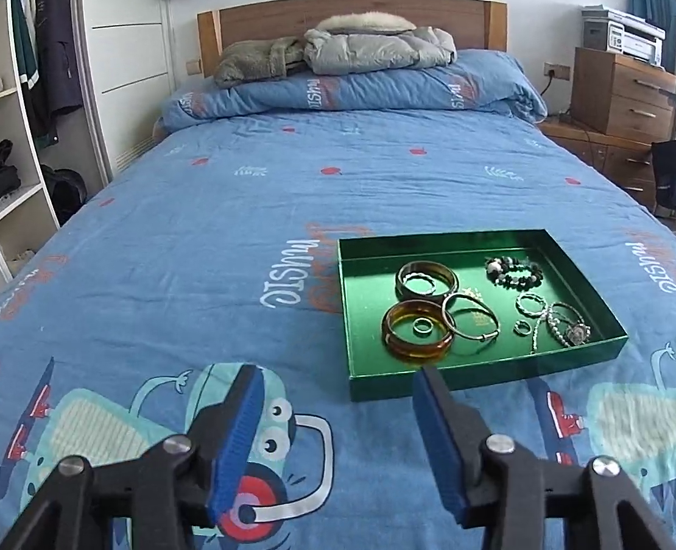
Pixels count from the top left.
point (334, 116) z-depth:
124.6 centimetres
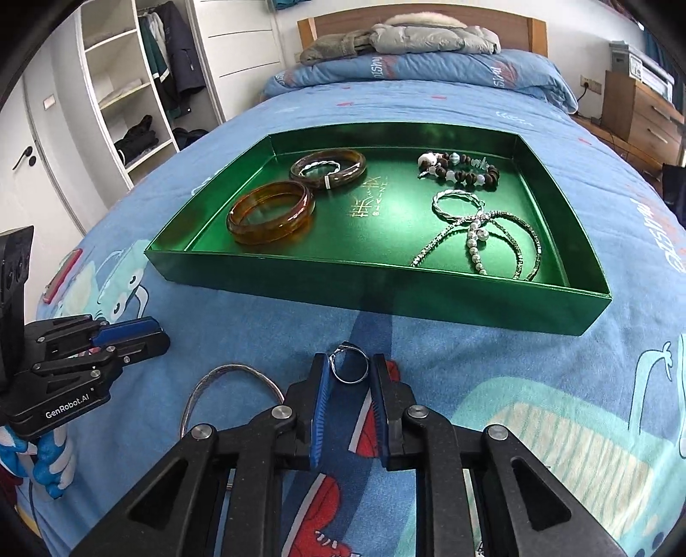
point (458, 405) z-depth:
10.0 centimetres
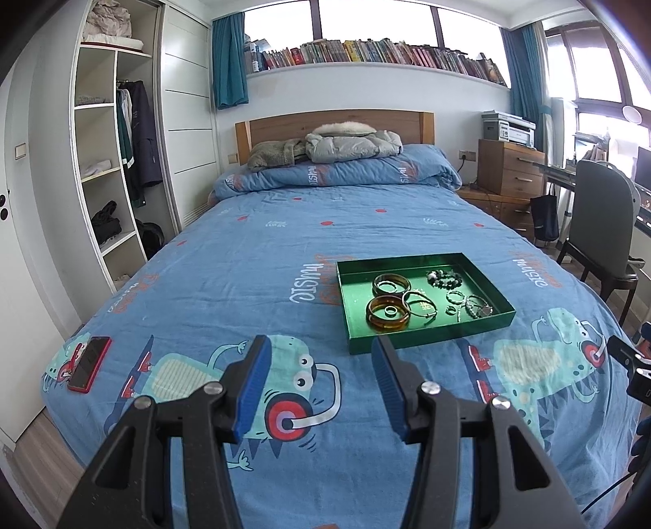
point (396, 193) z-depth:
120.1 centimetres
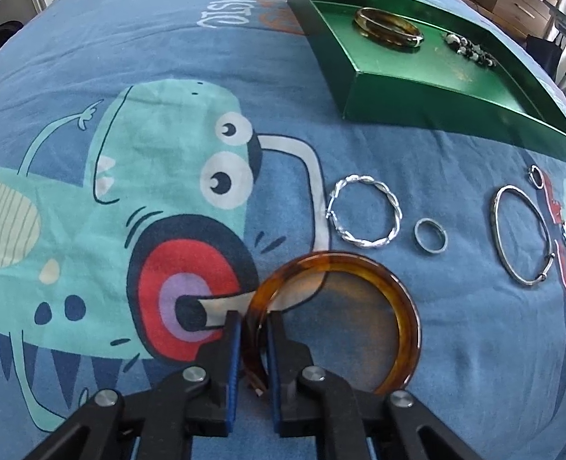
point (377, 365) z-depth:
11.2 centimetres
